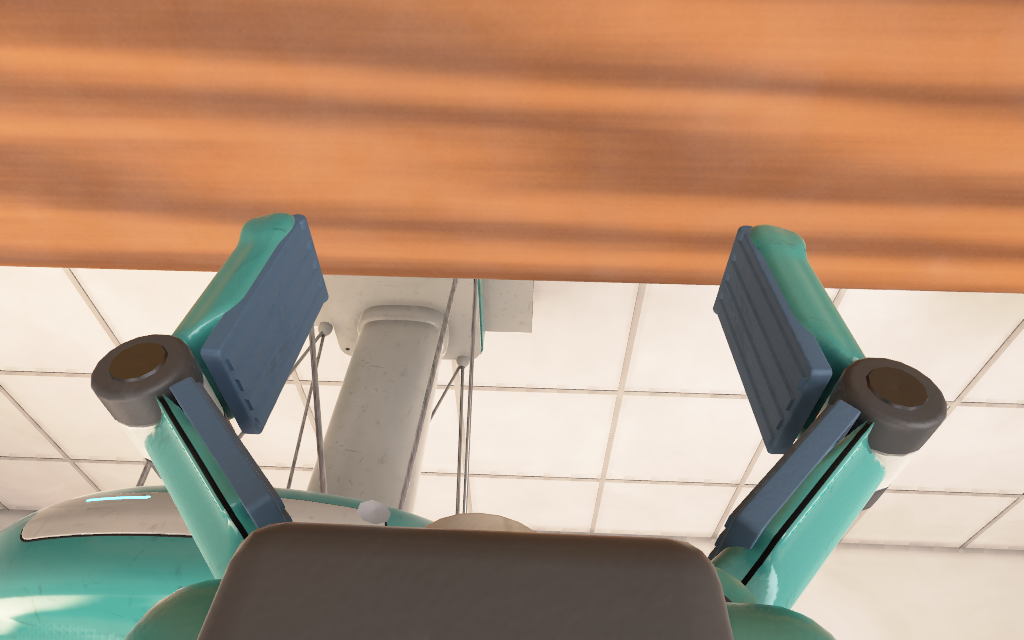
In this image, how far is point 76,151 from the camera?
283 mm

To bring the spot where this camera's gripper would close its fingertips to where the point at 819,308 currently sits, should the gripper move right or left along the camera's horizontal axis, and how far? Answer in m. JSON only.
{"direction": "right", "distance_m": 0.055}

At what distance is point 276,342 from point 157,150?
0.739 ft

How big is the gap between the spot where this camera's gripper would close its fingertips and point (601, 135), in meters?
0.154

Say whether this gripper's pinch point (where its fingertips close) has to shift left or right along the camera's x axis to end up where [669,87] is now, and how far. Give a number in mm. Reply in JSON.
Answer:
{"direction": "right", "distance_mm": 67}

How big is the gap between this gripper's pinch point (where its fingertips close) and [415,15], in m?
0.154

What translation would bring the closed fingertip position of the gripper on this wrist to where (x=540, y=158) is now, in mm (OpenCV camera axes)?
(12, -64, 139)

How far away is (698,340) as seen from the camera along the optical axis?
1.415 metres

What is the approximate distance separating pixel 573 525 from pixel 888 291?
1312 millimetres

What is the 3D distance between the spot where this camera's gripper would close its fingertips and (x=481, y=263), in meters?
0.187

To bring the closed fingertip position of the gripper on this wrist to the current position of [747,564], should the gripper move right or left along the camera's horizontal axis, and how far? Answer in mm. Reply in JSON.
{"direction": "right", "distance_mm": 30}

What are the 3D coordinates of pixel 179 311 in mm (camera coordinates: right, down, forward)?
(-833, -21, 1422)

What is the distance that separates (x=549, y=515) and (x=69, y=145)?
6.463 ft

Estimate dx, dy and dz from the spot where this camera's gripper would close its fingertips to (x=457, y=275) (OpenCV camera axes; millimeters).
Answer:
(-33, -12, 194)

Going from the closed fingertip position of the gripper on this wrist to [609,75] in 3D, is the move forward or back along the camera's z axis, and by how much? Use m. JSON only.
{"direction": "forward", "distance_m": 0.111}

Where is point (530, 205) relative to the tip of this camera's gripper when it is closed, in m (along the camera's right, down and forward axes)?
(0.008, -0.045, 0.158)

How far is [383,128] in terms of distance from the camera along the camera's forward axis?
26.8cm

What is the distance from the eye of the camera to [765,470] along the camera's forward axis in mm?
1795

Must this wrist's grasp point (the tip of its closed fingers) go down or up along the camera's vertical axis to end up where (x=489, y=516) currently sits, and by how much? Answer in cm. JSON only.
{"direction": "down", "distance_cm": 2.8}

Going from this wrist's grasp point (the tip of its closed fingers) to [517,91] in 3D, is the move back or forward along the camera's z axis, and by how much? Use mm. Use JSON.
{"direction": "forward", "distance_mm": 118}
